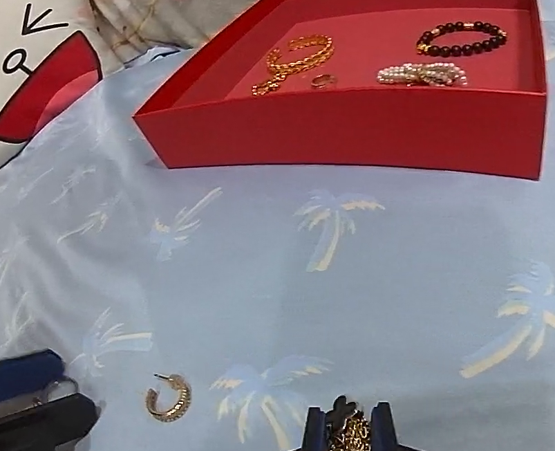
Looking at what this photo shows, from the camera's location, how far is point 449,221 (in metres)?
0.175

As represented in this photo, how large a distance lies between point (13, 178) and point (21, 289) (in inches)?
10.90

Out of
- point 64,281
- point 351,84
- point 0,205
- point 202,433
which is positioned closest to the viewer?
point 202,433

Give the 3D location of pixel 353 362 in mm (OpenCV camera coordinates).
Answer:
(25, 46, 136)

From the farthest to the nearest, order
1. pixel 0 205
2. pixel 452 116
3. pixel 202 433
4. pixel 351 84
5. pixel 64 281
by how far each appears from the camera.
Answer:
1. pixel 0 205
2. pixel 351 84
3. pixel 64 281
4. pixel 452 116
5. pixel 202 433

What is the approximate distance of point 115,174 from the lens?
0.324m

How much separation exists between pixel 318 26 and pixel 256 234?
11.13 inches

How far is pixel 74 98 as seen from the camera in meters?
0.542

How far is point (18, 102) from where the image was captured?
1.656ft

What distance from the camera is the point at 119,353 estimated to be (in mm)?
173

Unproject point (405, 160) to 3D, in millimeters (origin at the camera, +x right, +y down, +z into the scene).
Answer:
(63, -34, 208)

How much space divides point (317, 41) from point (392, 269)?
271mm

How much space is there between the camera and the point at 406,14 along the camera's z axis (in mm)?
356

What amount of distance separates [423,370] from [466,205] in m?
0.087

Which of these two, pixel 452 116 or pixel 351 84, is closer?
pixel 452 116

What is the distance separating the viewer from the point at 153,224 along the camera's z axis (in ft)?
0.805

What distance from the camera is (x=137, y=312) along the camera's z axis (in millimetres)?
190

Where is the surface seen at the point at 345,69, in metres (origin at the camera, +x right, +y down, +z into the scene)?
(0.047, -0.121, 0.311)

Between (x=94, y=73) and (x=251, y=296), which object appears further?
(x=94, y=73)

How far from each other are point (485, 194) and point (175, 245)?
0.155 metres

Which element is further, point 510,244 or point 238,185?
point 238,185

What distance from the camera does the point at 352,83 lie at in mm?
292

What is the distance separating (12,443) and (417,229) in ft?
0.587
